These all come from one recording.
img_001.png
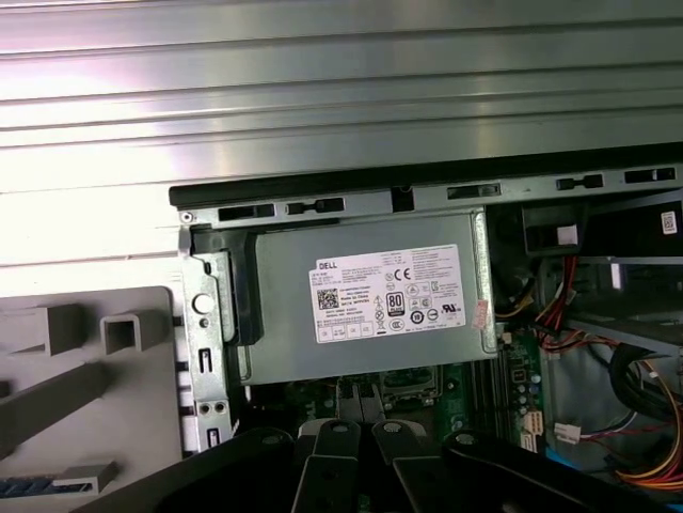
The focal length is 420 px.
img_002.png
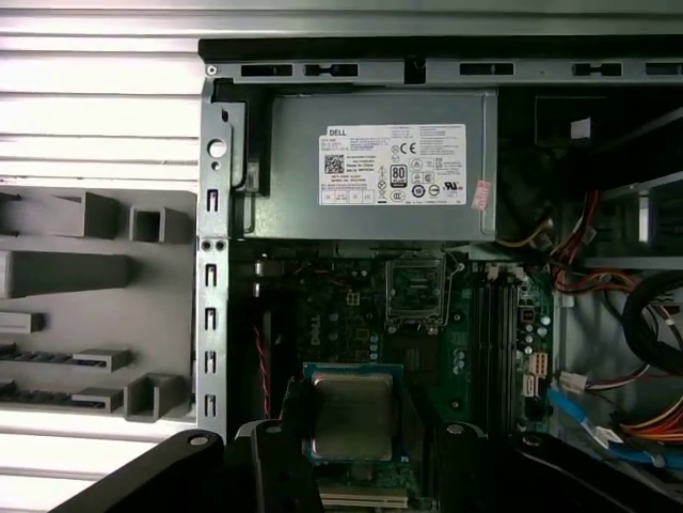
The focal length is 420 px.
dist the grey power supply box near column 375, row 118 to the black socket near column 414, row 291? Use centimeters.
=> ~17.8 cm.
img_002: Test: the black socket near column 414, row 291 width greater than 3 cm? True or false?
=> True.
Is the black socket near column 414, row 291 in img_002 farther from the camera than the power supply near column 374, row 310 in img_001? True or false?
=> True.
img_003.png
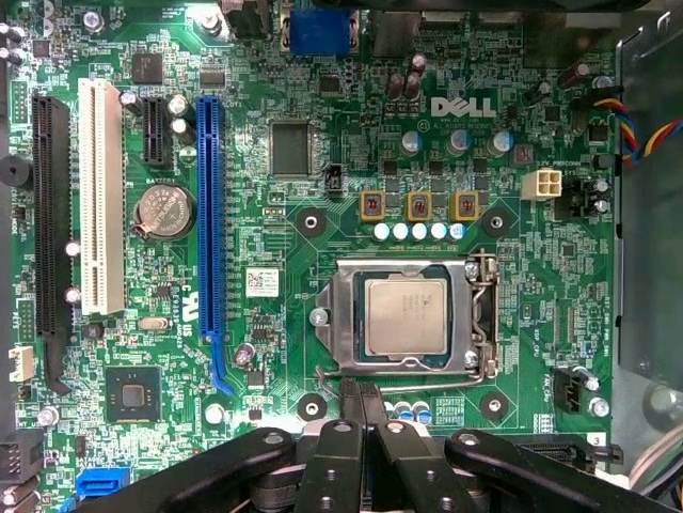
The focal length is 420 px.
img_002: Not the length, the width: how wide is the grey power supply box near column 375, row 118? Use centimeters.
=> ~7.8 cm.
